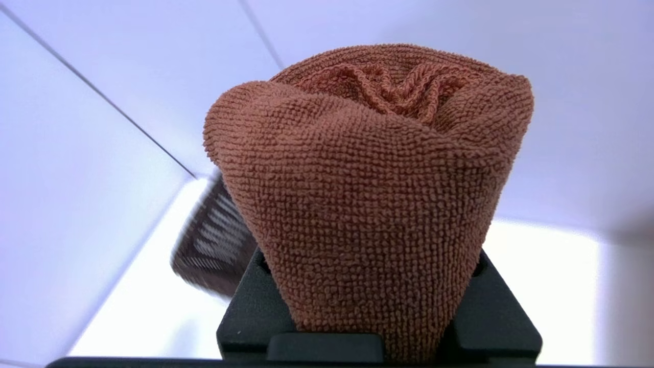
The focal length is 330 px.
Find the distance between the point at (138, 110) and the camera. roughly 21.5 inches
I need the actual distance from the point at (561, 50) to the point at (564, 93), not the on-screen one. roughly 1.5 inches
The point at (39, 61) to the point at (438, 44), how far? roughly 22.0 inches
